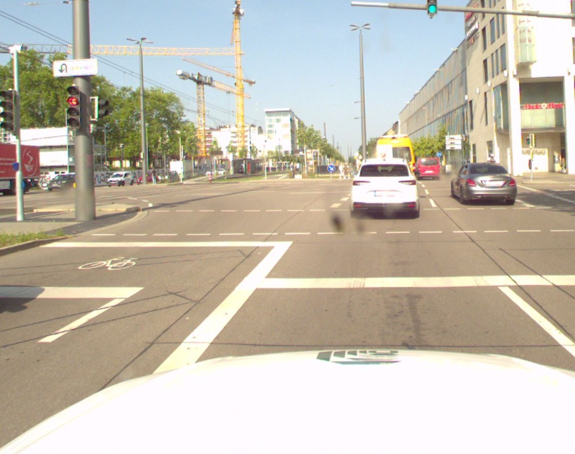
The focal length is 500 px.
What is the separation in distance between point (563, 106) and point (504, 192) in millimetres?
38565

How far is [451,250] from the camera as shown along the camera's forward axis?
328 inches

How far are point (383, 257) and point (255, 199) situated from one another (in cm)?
1369

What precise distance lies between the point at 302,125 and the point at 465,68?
2512 centimetres

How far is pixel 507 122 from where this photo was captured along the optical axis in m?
47.0

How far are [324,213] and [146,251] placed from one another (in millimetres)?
6664

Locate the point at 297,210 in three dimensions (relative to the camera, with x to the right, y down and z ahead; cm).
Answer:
(37, -53, 1572)

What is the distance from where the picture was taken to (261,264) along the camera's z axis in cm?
786

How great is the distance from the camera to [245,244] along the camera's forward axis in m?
9.61

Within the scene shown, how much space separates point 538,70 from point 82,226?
1714 inches

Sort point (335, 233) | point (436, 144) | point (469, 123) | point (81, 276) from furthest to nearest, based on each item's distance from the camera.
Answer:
point (436, 144), point (469, 123), point (335, 233), point (81, 276)

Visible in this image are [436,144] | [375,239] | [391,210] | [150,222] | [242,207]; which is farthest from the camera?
[436,144]

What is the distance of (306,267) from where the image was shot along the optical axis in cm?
753

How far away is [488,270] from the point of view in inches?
265

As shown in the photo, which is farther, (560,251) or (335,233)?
(335,233)

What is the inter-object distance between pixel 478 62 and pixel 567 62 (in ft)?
43.0

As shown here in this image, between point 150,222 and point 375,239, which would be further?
point 150,222

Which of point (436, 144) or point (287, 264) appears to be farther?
point (436, 144)

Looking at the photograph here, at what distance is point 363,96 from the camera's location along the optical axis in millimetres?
46853

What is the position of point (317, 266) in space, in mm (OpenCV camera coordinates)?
(487, 562, 7553)

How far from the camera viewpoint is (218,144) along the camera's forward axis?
7566 cm

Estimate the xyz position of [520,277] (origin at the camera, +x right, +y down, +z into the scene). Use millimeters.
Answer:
(3023, 649, 6254)

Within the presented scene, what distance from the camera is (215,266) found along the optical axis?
7.77m
